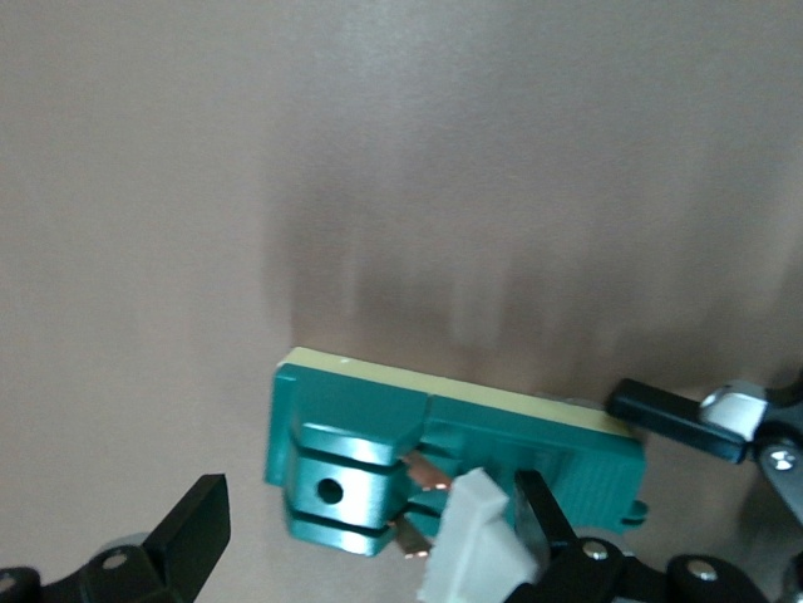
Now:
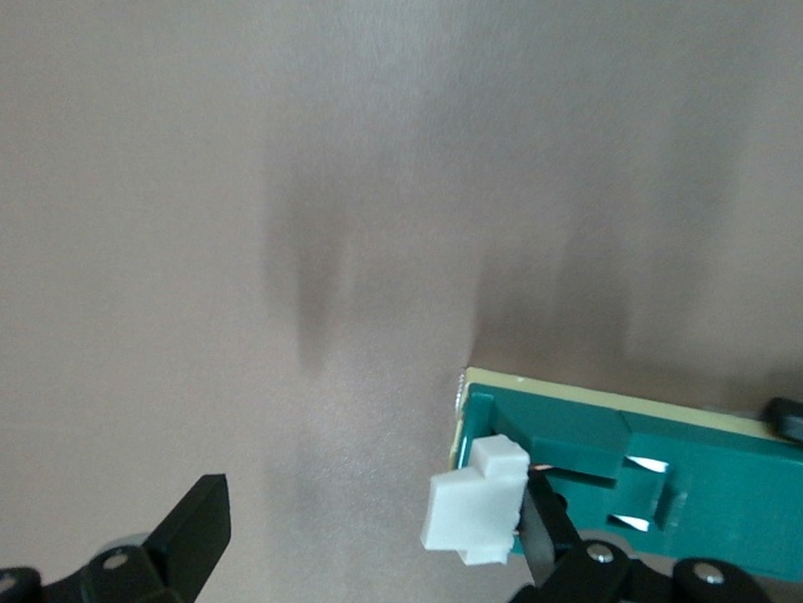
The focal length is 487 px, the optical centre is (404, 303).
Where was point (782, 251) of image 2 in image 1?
[609, 230]
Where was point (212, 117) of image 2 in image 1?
[27, 83]
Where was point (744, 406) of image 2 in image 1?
[580, 393]
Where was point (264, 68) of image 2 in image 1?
[72, 31]
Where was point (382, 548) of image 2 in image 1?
hidden
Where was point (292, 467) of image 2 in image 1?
[137, 447]
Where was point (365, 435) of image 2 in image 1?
[204, 415]
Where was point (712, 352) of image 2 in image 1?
[543, 336]
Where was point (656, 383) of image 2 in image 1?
[488, 368]
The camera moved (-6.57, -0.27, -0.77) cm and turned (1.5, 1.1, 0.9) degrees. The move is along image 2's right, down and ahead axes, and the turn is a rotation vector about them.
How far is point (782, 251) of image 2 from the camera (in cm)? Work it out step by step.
Match in image 1: (609, 230)
Lens distortion: small
Corrected for the turn = (609, 230) rotated by (-1.5, -1.1, -0.9) degrees = (596, 240)
Shift in x = 596 − 782 = -186 px
Pixels from centre = 596 − 404 = 192 px
Depth = (focal length × move right − pixels from centre × move ahead) ÷ shift = (487 × (-6.57) − 192 × (-0.77)) ÷ (-186) = (-3199.59 − (-147.84)) ÷ (-186) = -3051.75 ÷ (-186) = 16.4 cm
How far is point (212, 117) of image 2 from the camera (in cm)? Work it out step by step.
Match in image 1: (27, 83)
Lens distortion: small
Corrected for the turn = (27, 83) rotated by (-1.5, -1.1, -0.9) degrees = (13, 101)
Shift in x = 13 − 212 = -199 px
Pixels from centre = 13 − 404 = -391 px
Depth = (focal length × move right − pixels from centre × move ahead) ÷ shift = (487 × (-6.57) − (-391) × (-0.77)) ÷ (-199) = (-3199.59 − 301.07) ÷ (-199) = -3500.66 ÷ (-199) = 17.6 cm
